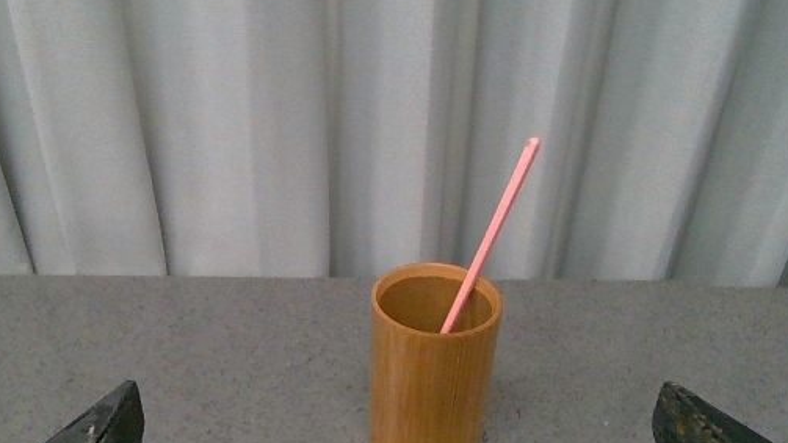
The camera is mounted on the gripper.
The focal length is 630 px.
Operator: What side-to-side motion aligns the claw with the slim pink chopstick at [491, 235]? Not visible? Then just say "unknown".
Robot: right by 0.093 m
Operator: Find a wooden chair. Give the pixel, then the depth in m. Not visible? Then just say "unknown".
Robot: unknown
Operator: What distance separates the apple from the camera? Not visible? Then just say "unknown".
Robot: unknown
